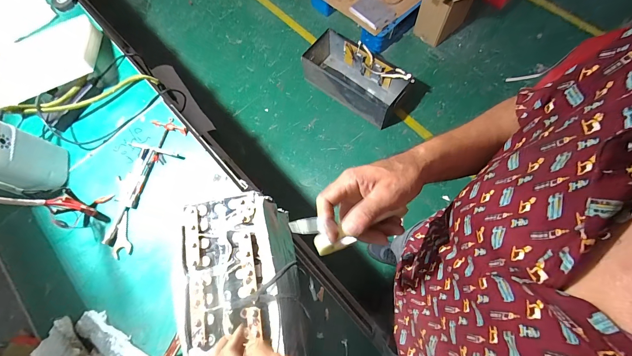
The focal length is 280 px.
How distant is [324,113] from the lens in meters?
1.682

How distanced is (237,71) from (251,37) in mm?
274

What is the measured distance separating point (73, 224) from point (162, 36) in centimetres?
168.2

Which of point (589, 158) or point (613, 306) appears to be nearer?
point (613, 306)

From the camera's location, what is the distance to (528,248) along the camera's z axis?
21.2 cm

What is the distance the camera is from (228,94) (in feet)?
5.745

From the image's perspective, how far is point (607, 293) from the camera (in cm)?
16.5

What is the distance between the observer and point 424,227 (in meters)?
0.512

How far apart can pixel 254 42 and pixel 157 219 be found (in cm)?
148.4

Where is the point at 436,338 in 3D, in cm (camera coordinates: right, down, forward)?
(13.3, 17.8, 31.6)

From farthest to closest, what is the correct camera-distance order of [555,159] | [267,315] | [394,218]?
1. [267,315]
2. [394,218]
3. [555,159]

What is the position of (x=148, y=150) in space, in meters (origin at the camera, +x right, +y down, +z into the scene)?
(-0.475, -0.077, 0.808)

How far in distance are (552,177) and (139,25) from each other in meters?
2.476

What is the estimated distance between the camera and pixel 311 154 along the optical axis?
1.624m

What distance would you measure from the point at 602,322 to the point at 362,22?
1.852 m

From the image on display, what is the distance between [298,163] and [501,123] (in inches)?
50.80

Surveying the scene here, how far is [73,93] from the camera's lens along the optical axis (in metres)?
0.833

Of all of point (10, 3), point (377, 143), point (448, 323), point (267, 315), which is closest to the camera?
point (448, 323)

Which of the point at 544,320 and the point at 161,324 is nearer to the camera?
the point at 544,320

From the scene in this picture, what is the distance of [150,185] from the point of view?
2.588 feet

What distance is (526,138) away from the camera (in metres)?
0.301

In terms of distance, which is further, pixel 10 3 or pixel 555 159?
pixel 10 3

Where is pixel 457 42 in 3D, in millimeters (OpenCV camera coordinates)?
(924, -878, 1853)
